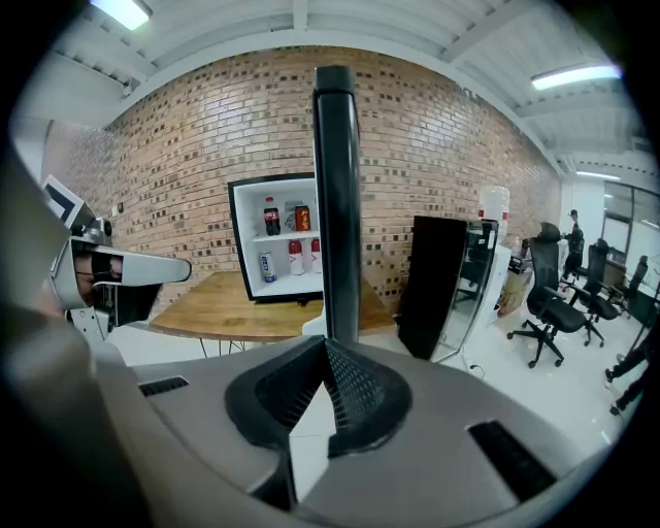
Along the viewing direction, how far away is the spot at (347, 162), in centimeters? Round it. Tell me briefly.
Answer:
I'd estimate 11 cm.
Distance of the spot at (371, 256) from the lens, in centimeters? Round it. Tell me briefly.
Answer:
I'd estimate 118 cm.
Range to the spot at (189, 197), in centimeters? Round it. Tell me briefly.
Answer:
Depth: 88 cm.
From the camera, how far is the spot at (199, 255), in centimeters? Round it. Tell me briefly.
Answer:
It's roughly 102 cm from the lens.
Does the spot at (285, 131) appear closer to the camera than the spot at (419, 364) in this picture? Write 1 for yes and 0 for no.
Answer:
0
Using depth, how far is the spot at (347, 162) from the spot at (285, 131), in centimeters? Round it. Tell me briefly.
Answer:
Best guess: 109 cm.
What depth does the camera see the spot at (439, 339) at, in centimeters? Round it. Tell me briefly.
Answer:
It's about 78 cm away.
